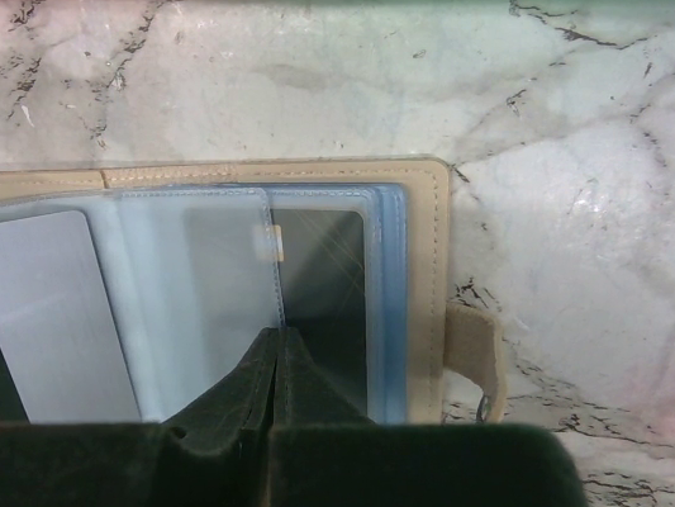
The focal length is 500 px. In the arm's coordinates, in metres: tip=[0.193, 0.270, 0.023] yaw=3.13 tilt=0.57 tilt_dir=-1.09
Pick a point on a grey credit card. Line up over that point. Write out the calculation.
Grey credit card: at (4, 298)
Spot straight below the gripper: (293, 323)
Offset right in the image ~ -0.082 m
Offset up in the image ~ 0.012 m
Image right, in the arm's axes = (cos(yaw), sin(yaw)) = (cos(3.13), sin(3.13)) = (-1.000, 0.012)
Image up, in the arm's axes = (-sin(yaw), cos(yaw)) = (-0.012, -1.000)
Move = offset right * image right + offset up * image up = -0.082 * (-1.000, 0.012) + 0.012 * (-0.012, -1.000) = (0.082, -0.013) m
New position = tip + move = (0.193, 0.270) + (0.082, -0.013) = (0.275, 0.257) m
Length of the move = sqrt(0.082**2 + (-0.013)**2) = 0.083 m
Lined up already (within 0.02 m)? 0.083 >= 0.02, so no
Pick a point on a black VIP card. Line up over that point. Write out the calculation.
Black VIP card: at (322, 275)
Spot straight below the gripper: (293, 323)
Offset right in the image ~ 0.012 m
Offset up in the image ~ 0.021 m
Image right, in the arm's axes = (cos(yaw), sin(yaw)) = (cos(3.13), sin(3.13)) = (-1.000, 0.012)
Image up, in the arm's axes = (-sin(yaw), cos(yaw)) = (-0.012, -1.000)
Move = offset right * image right + offset up * image up = 0.012 * (-1.000, 0.012) + 0.021 * (-0.012, -1.000) = (-0.012, -0.021) m
New position = tip + move = (0.193, 0.270) + (-0.012, -0.021) = (0.181, 0.249) m
Length of the move = sqrt((-0.012)**2 + (-0.021)**2) = 0.024 m
Lined up already (within 0.02 m)? 0.024 >= 0.02, so no
